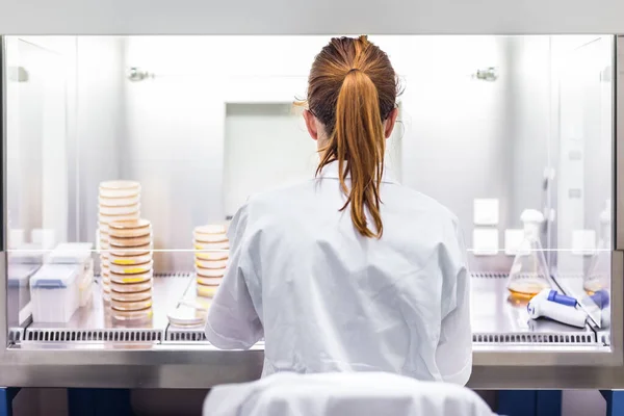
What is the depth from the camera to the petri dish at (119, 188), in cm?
217.8
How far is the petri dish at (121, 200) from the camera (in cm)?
216.2
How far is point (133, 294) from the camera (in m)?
1.92
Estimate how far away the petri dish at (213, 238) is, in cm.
210.4
